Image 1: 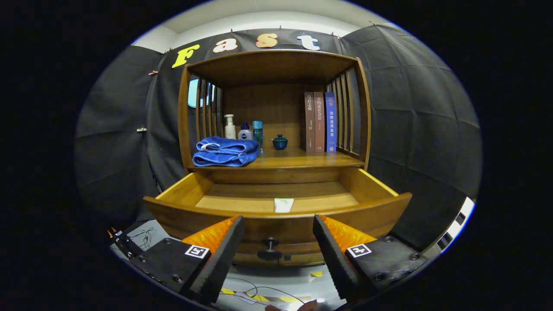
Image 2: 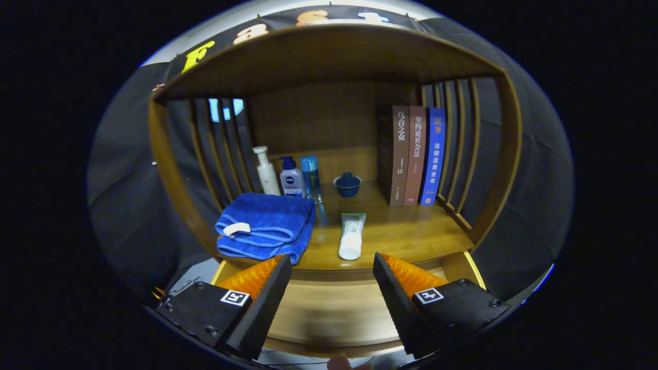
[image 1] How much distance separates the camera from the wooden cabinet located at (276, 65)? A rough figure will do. 383 millimetres.
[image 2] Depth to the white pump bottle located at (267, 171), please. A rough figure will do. 398 millimetres.
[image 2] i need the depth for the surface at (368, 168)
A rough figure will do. 519 millimetres.
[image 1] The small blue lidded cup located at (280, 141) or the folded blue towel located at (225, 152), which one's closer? The folded blue towel.
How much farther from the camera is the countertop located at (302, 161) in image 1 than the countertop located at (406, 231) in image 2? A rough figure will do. 100 millimetres.
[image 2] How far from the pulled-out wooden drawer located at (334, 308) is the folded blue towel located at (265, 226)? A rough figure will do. 237 millimetres.
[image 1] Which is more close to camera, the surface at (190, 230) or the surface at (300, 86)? The surface at (190, 230).
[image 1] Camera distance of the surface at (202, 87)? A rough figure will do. 430 millimetres.
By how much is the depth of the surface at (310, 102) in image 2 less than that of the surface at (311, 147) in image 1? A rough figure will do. 126 millimetres.
